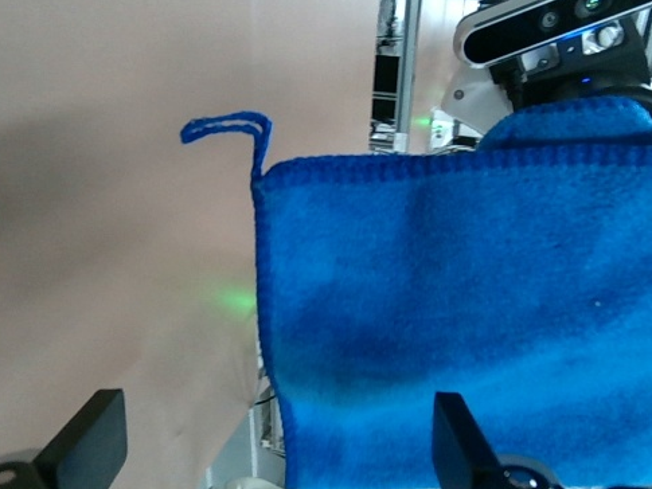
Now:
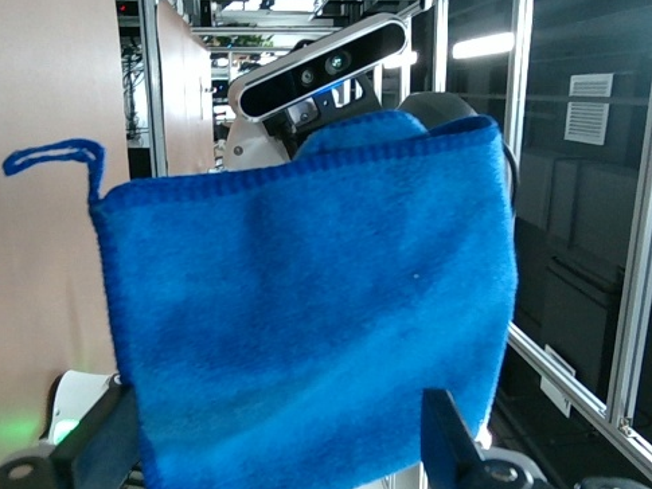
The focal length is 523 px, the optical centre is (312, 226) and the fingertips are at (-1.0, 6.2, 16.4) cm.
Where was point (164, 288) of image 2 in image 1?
[312, 268]
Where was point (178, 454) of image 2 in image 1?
[313, 410]
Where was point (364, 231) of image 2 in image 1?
[542, 242]
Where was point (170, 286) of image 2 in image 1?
[318, 267]
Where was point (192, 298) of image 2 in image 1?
[339, 282]
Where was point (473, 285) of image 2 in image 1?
out of view
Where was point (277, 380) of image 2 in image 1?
[411, 379]
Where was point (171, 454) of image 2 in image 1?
[307, 409]
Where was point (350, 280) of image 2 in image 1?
[512, 293]
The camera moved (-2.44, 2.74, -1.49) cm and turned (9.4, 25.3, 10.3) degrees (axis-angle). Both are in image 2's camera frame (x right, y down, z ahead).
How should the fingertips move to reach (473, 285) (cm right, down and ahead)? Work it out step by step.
Match in image 1: out of view, so can't triangulate
Estimated depth ≈ 19.0 cm
Right of the camera = (x - centre x) × depth / focal length = (473 - 312) × 19.0 / 523 = 5.8 cm
Down from the camera = (y - centre y) × depth / focal length = (285 - 226) × 19.0 / 523 = 2.1 cm
Offset = (right, down, depth) - fingertips = (5.8, 2.1, 19.0) - (-1.0, 6.2, 16.4) = (6.8, -4.1, 2.6) cm
Between the fingers? no
